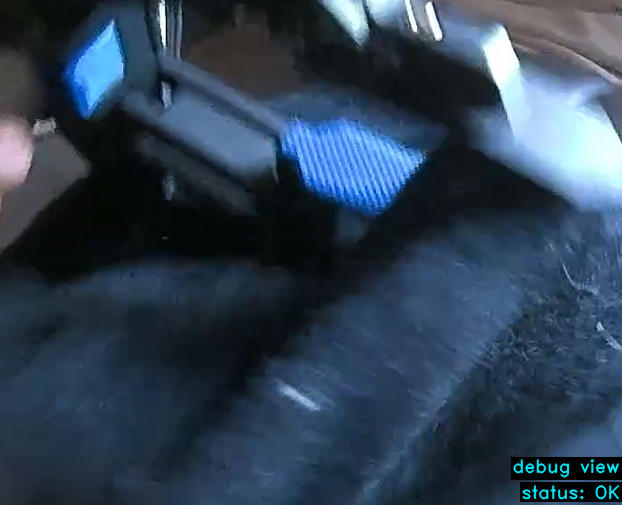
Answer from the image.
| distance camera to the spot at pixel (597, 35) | 73.1 centimetres |
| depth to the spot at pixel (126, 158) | 15.7 centimetres |
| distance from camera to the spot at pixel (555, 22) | 80.1 centimetres |
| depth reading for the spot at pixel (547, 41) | 78.1 centimetres |
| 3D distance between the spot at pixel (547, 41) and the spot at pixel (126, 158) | 80.5 centimetres |
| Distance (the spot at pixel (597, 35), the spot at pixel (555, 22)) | 9.1 centimetres |
